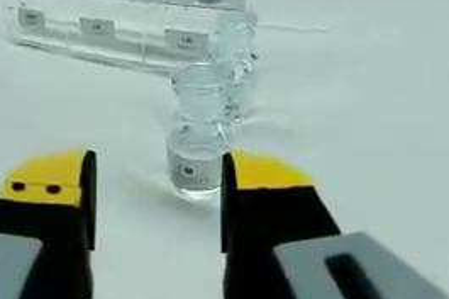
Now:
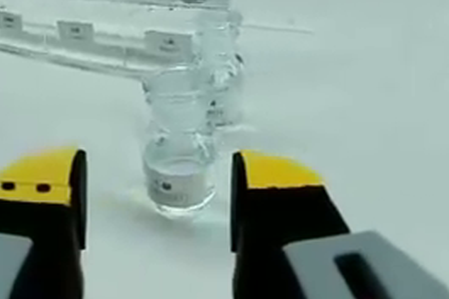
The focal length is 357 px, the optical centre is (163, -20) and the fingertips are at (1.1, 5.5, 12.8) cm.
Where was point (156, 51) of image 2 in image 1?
[175, 49]
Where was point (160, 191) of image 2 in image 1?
[182, 175]
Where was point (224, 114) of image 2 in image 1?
[239, 108]
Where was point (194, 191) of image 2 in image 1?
[212, 175]
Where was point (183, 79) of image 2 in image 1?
[207, 73]
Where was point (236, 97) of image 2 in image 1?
[250, 93]
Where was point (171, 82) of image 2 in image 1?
[197, 75]
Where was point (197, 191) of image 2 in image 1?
[216, 175]
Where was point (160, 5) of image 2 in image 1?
[176, 5]
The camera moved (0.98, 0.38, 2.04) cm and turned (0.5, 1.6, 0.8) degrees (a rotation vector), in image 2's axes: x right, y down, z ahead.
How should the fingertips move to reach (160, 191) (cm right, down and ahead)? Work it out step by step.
Match in image 1: (182, 175)
Lens distortion: too large to triangulate
Depth ≈ 17.6 cm
Right of the camera ≈ -0.2 cm
Down from the camera ≈ 11.8 cm
Offset = (right, down, depth) - fingertips = (-0.2, 11.8, 17.6) - (1.1, 5.5, 12.8) = (-1.3, 6.3, 4.8) cm
Between the fingers? no
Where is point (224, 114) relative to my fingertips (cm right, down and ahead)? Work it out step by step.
Match in image 1: (239, 108)
Lens distortion: too large to triangulate
Depth ≈ 26.6 cm
Right of the camera ≈ 4.9 cm
Down from the camera ≈ 10.6 cm
Offset = (right, down, depth) - fingertips = (4.9, 10.6, 26.6) - (1.1, 5.5, 12.8) = (3.8, 5.1, 13.8) cm
Between the fingers? no
